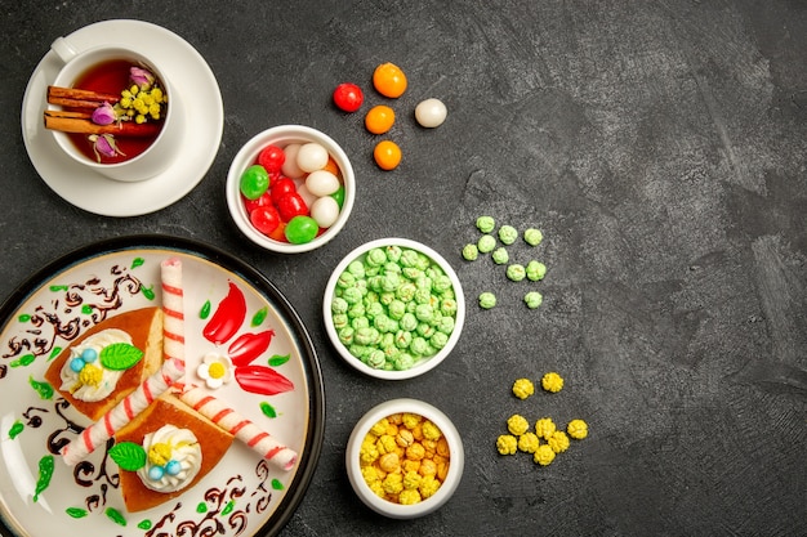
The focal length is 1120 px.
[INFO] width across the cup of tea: 8.8 centimetres
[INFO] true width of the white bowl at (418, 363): 10.3 centimetres
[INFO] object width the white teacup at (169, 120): 8.8 centimetres
